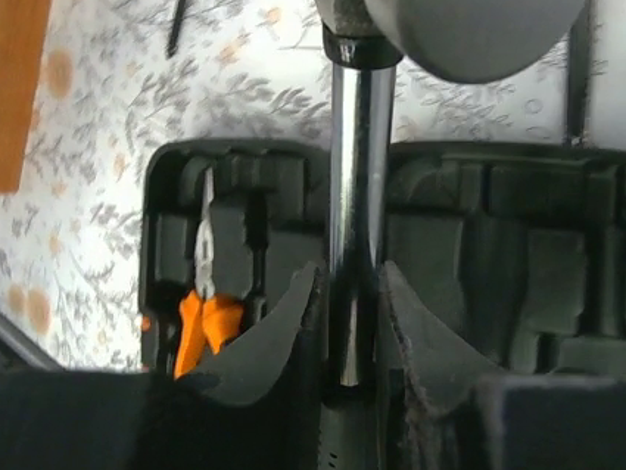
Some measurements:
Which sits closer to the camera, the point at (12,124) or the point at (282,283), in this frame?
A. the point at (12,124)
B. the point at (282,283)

B. the point at (282,283)

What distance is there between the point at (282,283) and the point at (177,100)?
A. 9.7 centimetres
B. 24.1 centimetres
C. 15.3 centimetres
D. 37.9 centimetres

C. 15.3 centimetres

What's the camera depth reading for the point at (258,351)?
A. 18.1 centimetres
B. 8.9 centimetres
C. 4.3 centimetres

B. 8.9 centimetres

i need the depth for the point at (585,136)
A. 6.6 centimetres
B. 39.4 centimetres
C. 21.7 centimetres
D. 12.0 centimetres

C. 21.7 centimetres

